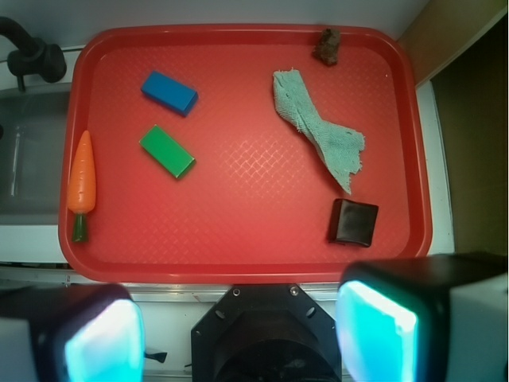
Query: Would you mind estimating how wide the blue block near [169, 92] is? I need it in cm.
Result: About 3.2 cm, judging by the image.
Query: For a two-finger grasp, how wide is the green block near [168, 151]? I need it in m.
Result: Around 0.030 m, I'd say.
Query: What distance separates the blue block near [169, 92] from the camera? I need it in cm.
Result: Maybe 29.8 cm.
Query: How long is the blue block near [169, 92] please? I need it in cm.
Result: around 6.4 cm
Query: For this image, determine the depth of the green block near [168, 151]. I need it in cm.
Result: I'd say 29.0 cm.
